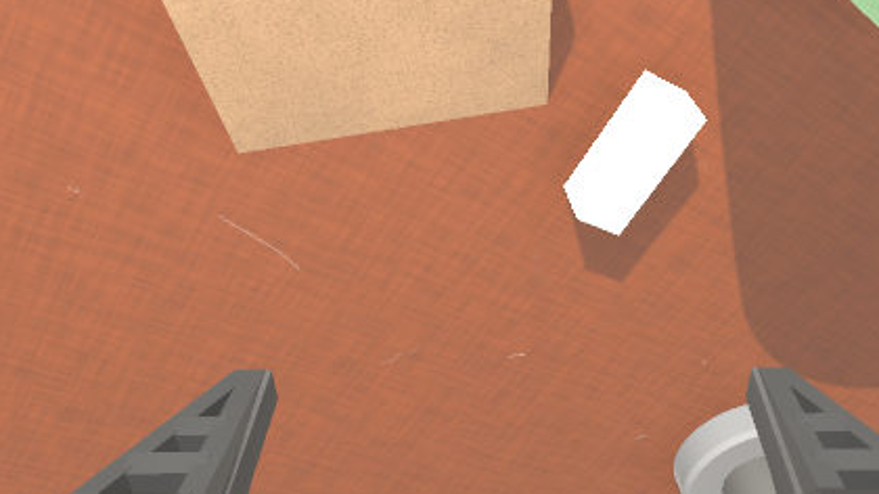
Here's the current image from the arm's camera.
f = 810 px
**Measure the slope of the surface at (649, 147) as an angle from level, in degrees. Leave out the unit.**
1

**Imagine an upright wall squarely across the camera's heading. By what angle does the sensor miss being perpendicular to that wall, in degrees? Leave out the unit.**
39

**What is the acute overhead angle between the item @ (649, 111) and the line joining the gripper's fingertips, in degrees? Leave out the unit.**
59

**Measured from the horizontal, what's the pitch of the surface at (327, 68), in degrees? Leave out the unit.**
21

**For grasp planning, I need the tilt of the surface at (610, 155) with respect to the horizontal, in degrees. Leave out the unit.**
89

